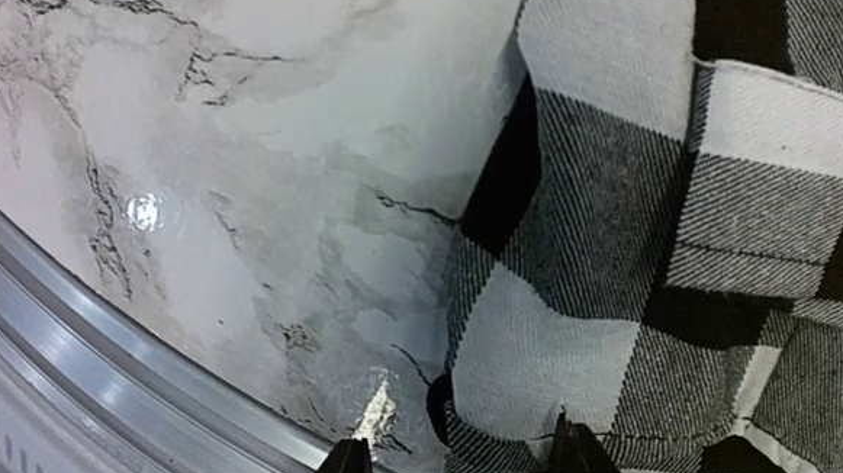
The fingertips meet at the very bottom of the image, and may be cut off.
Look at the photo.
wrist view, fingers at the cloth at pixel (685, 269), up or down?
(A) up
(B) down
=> A
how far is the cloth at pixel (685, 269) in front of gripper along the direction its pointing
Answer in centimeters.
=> 0.7 cm
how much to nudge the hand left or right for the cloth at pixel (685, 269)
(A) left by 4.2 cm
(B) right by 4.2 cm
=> B
